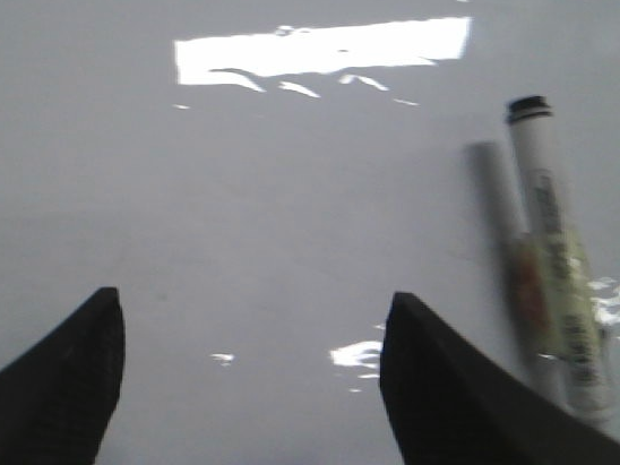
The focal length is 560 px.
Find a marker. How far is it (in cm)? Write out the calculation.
Pixel: (576, 337)
Opposite edges: (538, 264), (584, 255)
Size in the image = √((584 − 538)² + (264 − 255)²) = 47 px
Real size ≈ 1.6 cm
Depth = focal length × real size ÷ size in the image = 560 × 1.6 ÷ 47 = 19.1 cm
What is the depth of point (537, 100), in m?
0.196
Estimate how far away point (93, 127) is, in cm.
20.5
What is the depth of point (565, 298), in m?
0.191
